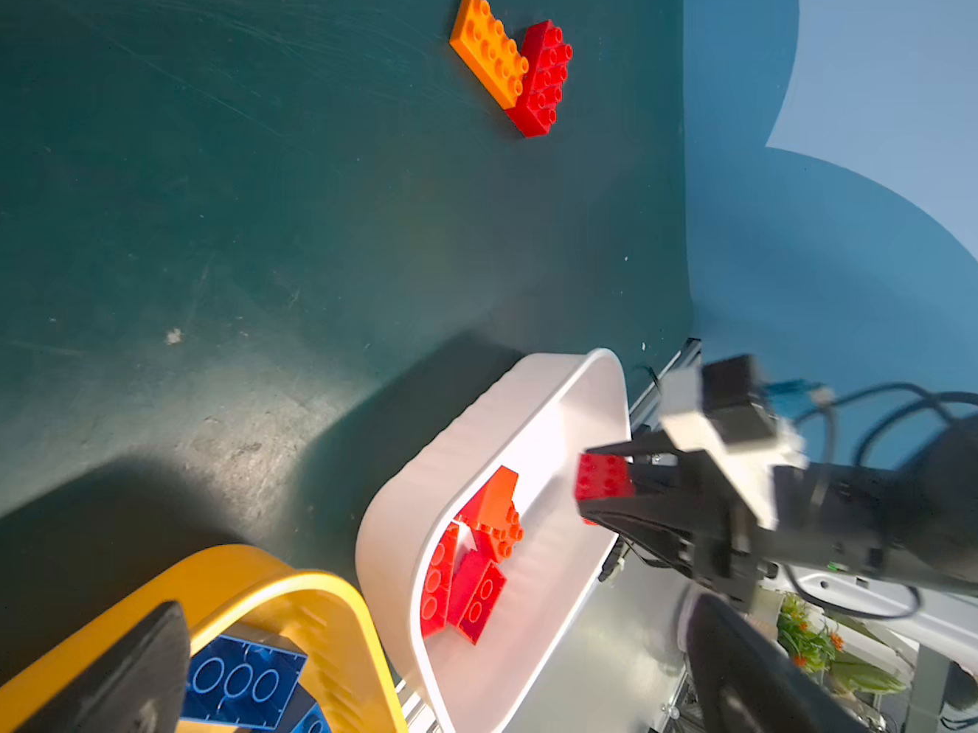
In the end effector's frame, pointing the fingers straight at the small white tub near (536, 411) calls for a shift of 64 millimeters to the right and 90 millimeters down.
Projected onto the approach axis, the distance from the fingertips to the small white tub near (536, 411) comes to 186 millimeters.
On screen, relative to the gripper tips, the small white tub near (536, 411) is higher.
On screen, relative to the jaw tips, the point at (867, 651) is lower.
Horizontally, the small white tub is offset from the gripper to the right.
